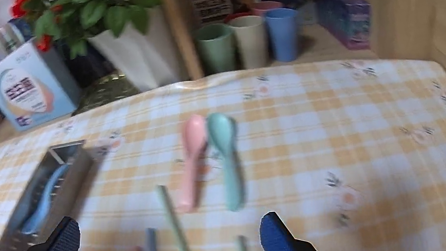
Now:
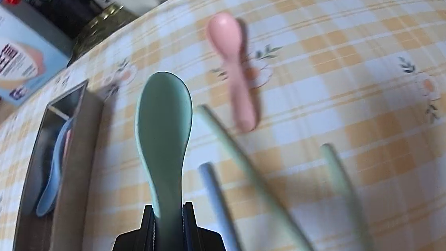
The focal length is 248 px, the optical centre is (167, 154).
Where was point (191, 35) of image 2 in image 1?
[173, 124]
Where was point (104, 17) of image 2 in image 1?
[114, 78]
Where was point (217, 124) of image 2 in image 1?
[167, 203]
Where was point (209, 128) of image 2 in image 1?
[160, 204]
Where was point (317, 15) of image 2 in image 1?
[274, 128]
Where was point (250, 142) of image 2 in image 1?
[186, 221]
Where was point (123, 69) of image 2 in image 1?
[114, 137]
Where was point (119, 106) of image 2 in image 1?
[104, 168]
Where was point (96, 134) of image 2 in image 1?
[81, 184]
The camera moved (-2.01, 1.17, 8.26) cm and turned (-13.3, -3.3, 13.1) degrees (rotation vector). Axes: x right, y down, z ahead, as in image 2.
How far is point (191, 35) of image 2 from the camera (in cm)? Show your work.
In image 1: (173, 124)
Lens distortion: too large to triangulate
Depth by eye ≈ 28.7 cm
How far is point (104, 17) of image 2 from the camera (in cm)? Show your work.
In image 1: (114, 78)
Lens distortion: too large to triangulate
Depth by eye ≈ 55.4 cm
